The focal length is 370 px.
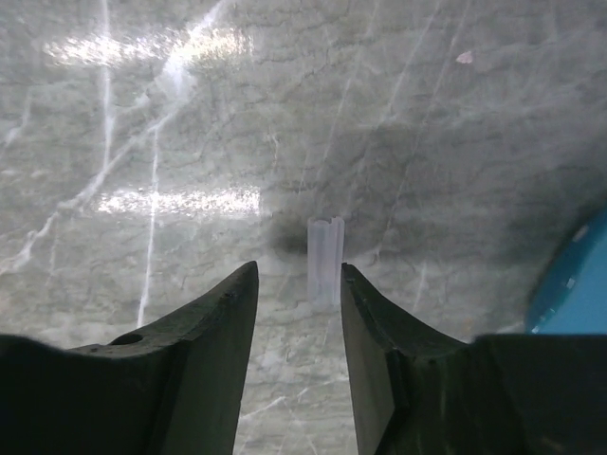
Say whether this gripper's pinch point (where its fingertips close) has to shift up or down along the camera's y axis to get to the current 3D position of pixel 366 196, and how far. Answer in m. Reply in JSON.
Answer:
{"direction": "up", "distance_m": 0.030}

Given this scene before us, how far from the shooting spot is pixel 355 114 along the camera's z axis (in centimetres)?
13.7

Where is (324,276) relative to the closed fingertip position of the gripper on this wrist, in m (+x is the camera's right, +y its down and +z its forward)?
(0.012, 0.004, 0.019)

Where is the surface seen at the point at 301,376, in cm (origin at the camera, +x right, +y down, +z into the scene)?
(-0.5, 8.0, 19.7)

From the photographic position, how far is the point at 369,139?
0.141 meters

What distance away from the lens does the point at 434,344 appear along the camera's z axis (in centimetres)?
7.0

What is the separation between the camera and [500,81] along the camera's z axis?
12.9cm

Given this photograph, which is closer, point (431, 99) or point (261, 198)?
point (431, 99)

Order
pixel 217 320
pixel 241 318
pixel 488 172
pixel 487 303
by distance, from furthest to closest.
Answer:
pixel 487 303
pixel 488 172
pixel 241 318
pixel 217 320

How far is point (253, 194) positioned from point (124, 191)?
0.056 m

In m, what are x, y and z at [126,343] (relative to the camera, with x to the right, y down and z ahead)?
(-0.035, 0.022, 0.071)

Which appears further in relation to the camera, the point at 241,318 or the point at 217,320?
the point at 241,318

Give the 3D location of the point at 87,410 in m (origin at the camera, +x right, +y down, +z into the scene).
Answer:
(-0.027, 0.022, 0.044)

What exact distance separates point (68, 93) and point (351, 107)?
10.8 centimetres

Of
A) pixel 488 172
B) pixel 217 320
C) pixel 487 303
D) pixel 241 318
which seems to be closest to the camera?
pixel 217 320

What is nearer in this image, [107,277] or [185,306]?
[185,306]

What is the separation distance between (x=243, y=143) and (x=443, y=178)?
0.259ft

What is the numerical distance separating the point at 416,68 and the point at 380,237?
67mm

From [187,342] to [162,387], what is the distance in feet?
0.047

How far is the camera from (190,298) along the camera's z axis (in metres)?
0.180

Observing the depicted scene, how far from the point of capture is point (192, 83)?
0.137 meters

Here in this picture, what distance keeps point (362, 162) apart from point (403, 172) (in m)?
0.016

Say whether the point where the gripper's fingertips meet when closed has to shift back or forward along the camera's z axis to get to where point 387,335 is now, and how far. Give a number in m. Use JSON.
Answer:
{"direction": "back", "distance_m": 0.072}

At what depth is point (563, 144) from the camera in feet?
0.447

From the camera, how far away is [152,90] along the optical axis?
0.139 m

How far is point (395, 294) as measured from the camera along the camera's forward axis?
0.170m

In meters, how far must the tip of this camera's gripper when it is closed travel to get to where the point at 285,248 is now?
0.018
